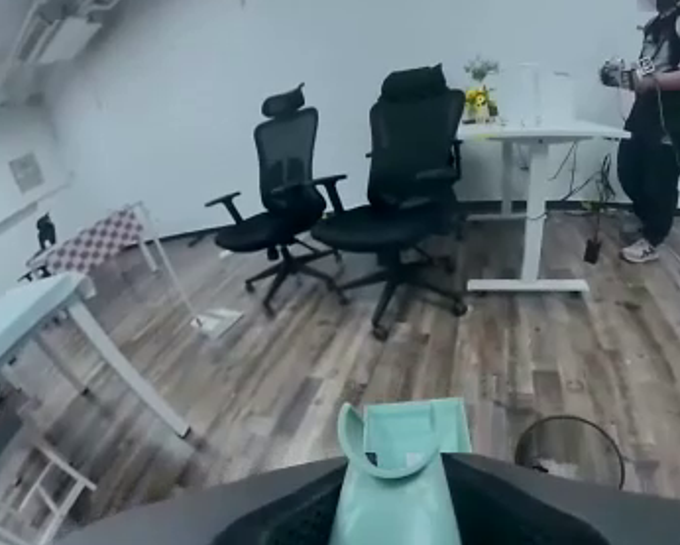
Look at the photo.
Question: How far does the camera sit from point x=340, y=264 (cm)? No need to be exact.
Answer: It's roughly 203 cm from the lens.

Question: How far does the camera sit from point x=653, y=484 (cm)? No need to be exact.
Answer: It's roughly 40 cm from the lens.

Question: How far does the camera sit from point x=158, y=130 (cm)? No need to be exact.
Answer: It's roughly 316 cm from the lens.

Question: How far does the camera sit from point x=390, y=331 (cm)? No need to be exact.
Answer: It's roughly 130 cm from the lens.

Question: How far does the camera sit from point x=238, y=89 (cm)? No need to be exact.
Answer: It's roughly 259 cm from the lens.

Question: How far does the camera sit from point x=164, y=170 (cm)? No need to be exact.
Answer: It's roughly 343 cm from the lens.

